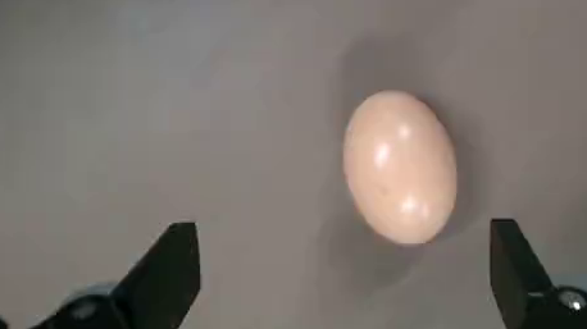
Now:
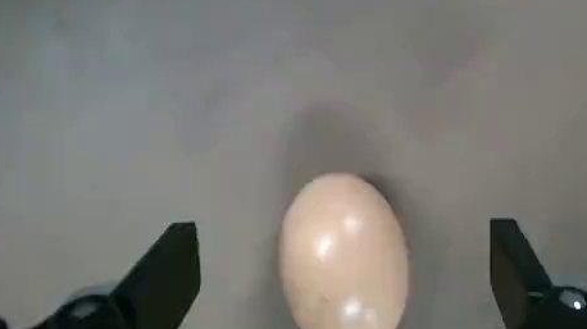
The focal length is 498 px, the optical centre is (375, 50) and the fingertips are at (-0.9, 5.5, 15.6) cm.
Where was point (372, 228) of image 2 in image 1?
[422, 133]
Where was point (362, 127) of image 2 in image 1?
[405, 51]
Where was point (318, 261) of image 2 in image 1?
[377, 161]
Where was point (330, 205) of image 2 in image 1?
[385, 114]
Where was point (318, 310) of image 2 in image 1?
[379, 202]
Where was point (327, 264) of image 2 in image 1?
[385, 163]
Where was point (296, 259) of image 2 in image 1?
[360, 156]
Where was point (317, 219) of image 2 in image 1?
[374, 125]
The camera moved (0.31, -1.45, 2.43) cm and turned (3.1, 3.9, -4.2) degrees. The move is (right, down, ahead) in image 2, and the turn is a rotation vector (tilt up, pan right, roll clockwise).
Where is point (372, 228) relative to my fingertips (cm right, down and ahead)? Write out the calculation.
In image 1: (422, 133)
Lens distortion: small
With the camera's turn undone = (422, 133) rotated by (-3.1, -3.9, 4.2) degrees = (381, 163)
Parallax in y = 163 - 228 = -65 px
Pixels from centre = 163 - 50 = 113 px
Depth = (focal length * move down - pixels from centre * move ahead) / parallax = (498 * (-1.45) - 113 * 2.43) / (-65) = (-722.1 - 274.59) / (-65) = -996.69 / (-65) = 15.3 cm
Right of the camera = (x - centre x) * depth / focal length = (372 - 375) * 15.3 / 498 = -0.1 cm
Down from the camera = (y - centre y) * depth / focal length = (228 - 50) * 15.3 / 498 = 5.5 cm
Offset = (right, down, depth) - fingertips = (-0.1, 5.5, 15.3) - (-0.9, 5.5, 15.6) = (0.8, 0.0, -0.3) cm
Would closing now pinch that exact spot? yes
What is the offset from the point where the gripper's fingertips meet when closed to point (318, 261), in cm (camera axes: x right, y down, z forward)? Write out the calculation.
In image 1: (377, 161)
Lens distortion: small
With the camera's turn undone = (377, 161) rotated by (-3.1, -3.9, 4.2) degrees = (334, 189)
Parallax in y = 189 - 261 = -72 px
Pixels from centre = 189 - 50 = 139 px
Depth = (focal length * move down - pixels from centre * move ahead) / parallax = (498 * (-1.45) - 139 * 2.43) / (-72) = (-722.1 - 337.77) / (-72) = -1059.87 / (-72) = 14.7 cm
Right of the camera = (x - centre x) * depth / focal length = (318 - 375) * 14.7 / 498 = -1.7 cm
Down from the camera = (y - centre y) * depth / focal length = (261 - 50) * 14.7 / 498 = 6.2 cm
Offset = (right, down, depth) - fingertips = (-1.7, 6.2, 14.7) - (-0.9, 5.5, 15.6) = (-0.8, 0.7, -0.9) cm
Would closing now pinch that exact spot? yes
